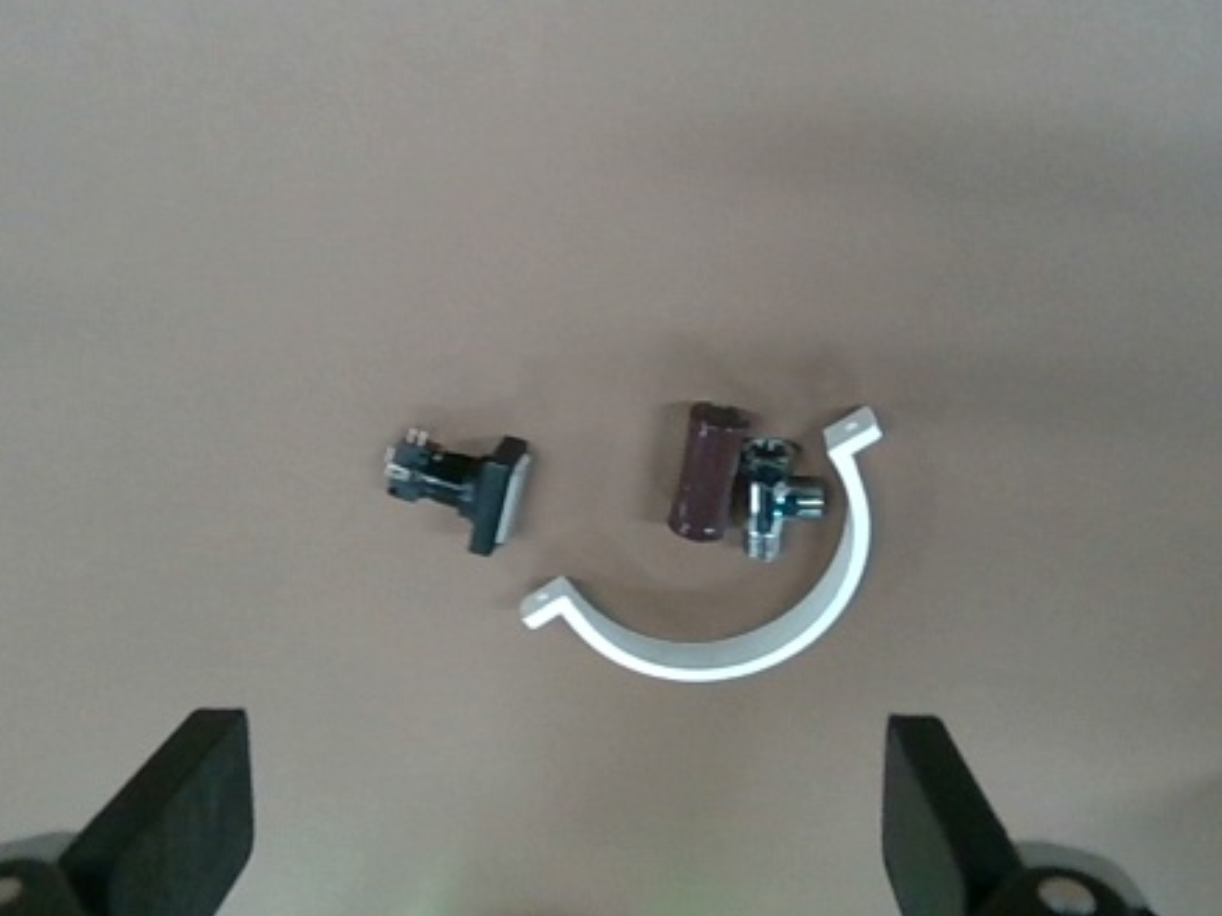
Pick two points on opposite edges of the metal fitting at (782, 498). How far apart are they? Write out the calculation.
True size ≈ 3.8 cm
Edge pixels: (748, 500), (826, 497)
Size in the image = √((826 − 748)² + (500 − 497)²) = 78 px
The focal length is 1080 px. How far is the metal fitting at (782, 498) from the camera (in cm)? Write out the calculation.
Distance = focal length × true size / size in the image = 1080 × 3.8 / 78 = 52.6 cm
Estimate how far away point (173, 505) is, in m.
0.53
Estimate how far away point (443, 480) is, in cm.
51.2
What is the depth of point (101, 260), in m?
0.49
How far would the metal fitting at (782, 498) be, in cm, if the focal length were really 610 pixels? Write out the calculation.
Distance = focal length × true size / size in the image = 610 × 3.8 / 78 = 29.7 cm
